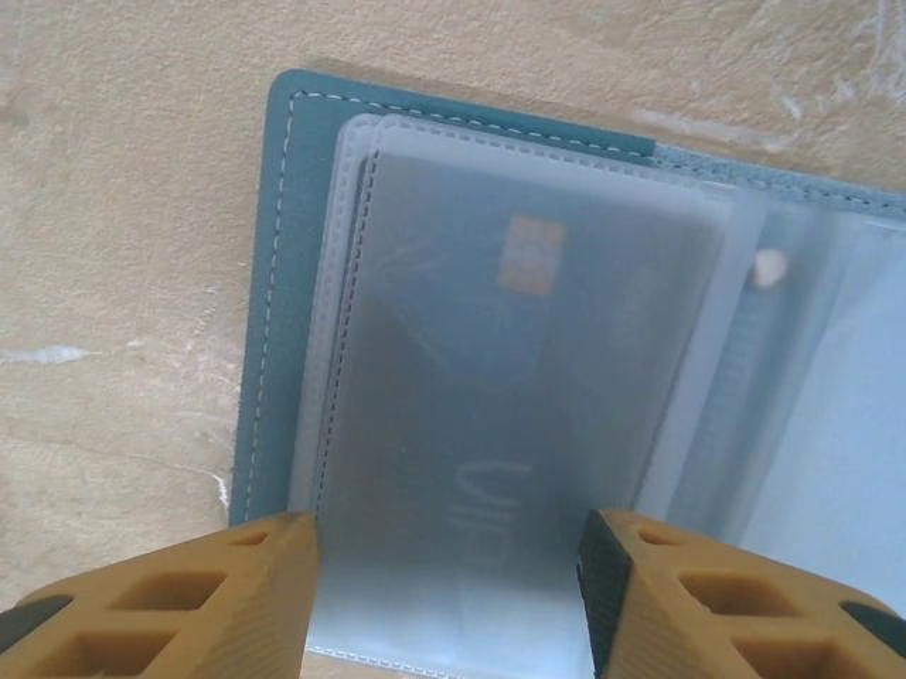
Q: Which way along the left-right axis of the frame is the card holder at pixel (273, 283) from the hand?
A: left
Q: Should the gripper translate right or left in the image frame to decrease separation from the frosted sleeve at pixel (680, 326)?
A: right
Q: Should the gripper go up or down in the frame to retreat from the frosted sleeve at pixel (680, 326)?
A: down
